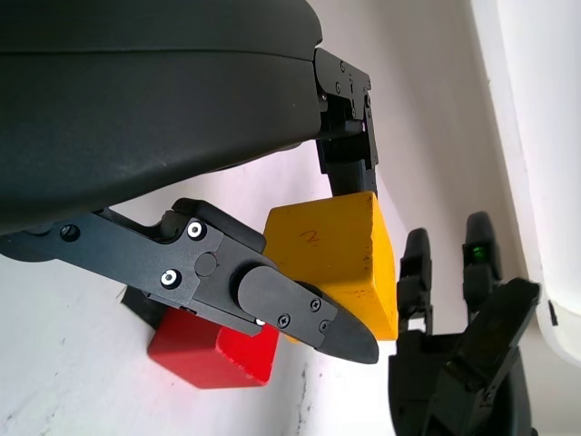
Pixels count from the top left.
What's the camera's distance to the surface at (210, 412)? 19.6 centimeters.
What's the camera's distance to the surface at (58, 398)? 13.4 centimeters.
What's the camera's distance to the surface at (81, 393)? 14.1 centimeters.
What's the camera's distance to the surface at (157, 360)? 16.9 centimeters.
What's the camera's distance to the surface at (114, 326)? 15.8 centimeters.
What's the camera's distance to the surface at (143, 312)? 17.1 centimeters.
